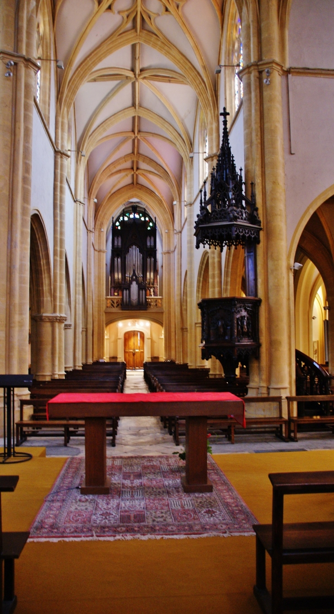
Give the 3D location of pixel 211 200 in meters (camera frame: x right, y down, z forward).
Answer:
(0.89, -2.14, 9.77)

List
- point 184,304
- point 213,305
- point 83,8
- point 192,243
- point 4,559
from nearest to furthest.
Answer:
point 4,559, point 213,305, point 83,8, point 192,243, point 184,304

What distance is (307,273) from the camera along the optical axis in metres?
21.4

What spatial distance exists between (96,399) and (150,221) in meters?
30.3

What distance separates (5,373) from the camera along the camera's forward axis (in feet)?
29.8

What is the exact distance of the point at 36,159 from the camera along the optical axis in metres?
11.9

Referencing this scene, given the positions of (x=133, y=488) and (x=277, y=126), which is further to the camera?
(x=277, y=126)

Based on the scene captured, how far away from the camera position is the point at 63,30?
1429 centimetres

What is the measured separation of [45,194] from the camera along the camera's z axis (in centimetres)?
1322

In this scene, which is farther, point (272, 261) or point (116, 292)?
point (116, 292)

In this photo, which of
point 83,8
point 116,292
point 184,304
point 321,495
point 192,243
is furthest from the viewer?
point 116,292

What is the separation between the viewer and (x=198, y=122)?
1892cm

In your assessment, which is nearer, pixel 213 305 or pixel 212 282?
pixel 213 305

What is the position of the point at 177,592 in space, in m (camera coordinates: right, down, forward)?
(0.06, 1.72, 2.92)

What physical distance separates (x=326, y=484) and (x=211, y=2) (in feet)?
48.1

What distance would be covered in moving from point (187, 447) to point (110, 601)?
7.46 feet

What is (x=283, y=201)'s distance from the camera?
1001 cm

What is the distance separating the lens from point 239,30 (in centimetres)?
1316

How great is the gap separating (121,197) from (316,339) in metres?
14.3

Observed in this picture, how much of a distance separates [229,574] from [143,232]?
1241 inches

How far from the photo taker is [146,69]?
17766mm

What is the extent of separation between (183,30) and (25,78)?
7209 millimetres

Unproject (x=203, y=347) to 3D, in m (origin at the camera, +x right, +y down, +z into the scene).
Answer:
(0.76, 0.84, 10.06)
